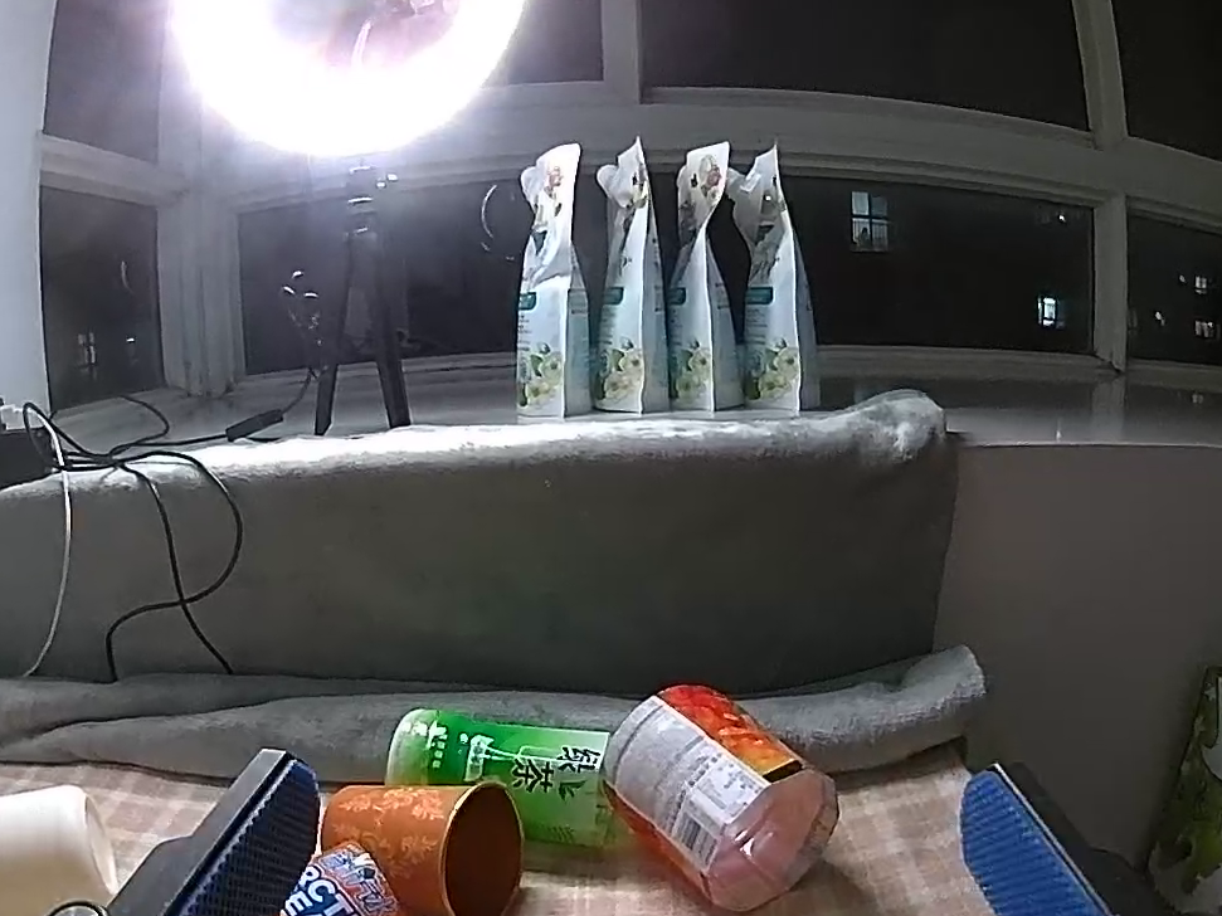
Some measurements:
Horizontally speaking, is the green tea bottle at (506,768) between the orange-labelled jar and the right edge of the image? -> no
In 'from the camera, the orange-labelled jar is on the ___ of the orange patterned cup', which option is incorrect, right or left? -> left
